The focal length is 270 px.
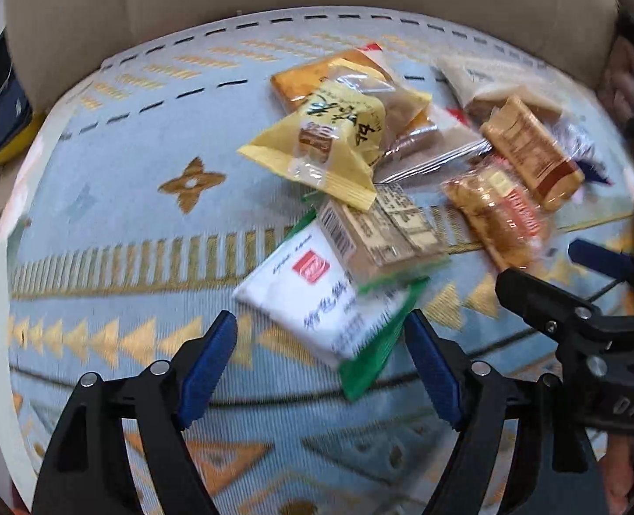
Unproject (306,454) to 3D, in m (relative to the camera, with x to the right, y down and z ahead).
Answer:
(-0.005, 0.093, 0.102)

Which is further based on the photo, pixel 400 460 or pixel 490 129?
pixel 490 129

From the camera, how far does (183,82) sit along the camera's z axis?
0.188 metres

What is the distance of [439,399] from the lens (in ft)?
0.239

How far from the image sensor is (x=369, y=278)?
10.6cm

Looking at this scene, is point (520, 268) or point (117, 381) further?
point (520, 268)

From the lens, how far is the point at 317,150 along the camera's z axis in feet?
0.354

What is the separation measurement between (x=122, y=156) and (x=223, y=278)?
0.138 m

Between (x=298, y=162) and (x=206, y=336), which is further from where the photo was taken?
(x=298, y=162)

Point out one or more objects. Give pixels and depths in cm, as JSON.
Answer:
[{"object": "barcode cracker pack", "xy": [380, 231], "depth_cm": 11.0}, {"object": "white-and-green packet", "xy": [313, 296], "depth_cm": 11.3}, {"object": "light-blue patterned cloth", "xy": [113, 209], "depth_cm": 14.2}, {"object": "yellow packet", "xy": [327, 148], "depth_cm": 10.7}]

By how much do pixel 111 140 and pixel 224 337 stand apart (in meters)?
0.200

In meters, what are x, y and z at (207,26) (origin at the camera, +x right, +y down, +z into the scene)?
(-0.133, -0.276, 0.215)

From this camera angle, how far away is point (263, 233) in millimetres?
140

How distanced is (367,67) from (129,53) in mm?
320

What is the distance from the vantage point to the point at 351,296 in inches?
4.40

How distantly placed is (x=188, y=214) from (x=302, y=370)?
0.105m

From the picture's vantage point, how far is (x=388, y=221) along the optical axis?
0.371 feet

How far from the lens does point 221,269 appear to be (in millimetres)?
132
